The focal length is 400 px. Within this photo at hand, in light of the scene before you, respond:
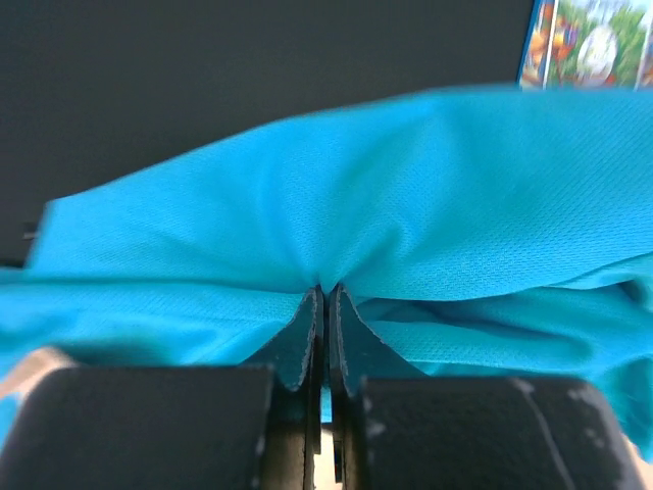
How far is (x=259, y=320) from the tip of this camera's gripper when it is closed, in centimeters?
2.8

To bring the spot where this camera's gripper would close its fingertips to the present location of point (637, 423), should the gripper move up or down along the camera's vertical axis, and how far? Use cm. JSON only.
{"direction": "down", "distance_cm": 5.1}

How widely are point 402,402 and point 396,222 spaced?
11.0 centimetres

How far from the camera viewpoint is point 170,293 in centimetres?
15.5

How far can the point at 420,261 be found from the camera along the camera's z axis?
0.452 ft

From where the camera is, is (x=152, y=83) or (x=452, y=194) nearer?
(x=452, y=194)

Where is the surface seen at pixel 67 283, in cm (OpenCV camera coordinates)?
(-10.9, 1.5, 16.4)

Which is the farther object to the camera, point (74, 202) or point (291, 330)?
point (74, 202)

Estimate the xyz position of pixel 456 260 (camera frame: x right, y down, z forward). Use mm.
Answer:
(42, 5, 134)

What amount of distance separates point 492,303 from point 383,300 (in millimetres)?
40

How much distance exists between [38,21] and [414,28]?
0.165 m

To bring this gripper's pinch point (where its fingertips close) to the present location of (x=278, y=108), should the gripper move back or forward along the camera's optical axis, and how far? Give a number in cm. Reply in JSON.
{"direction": "forward", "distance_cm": 2.4}

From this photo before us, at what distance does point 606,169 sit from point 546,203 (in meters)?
0.021

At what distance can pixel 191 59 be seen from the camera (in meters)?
0.173

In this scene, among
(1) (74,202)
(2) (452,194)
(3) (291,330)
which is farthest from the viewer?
(1) (74,202)

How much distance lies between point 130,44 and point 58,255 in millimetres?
96

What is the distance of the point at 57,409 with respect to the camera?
1.25 inches

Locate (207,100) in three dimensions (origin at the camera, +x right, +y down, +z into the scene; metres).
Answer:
(-0.055, -0.064, 0.175)

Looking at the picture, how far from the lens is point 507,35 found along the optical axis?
0.532 ft

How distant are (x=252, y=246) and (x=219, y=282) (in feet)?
0.065

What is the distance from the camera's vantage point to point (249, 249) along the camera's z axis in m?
0.155

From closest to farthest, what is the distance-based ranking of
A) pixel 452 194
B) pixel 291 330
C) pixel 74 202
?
pixel 291 330 → pixel 452 194 → pixel 74 202

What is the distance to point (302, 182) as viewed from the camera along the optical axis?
14.8cm

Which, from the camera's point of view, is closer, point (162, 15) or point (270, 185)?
point (270, 185)

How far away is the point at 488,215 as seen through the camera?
0.134 meters

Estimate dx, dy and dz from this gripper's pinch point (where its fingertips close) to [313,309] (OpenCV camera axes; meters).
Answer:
(-0.004, 0.000, -0.031)

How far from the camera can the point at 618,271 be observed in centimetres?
13.3
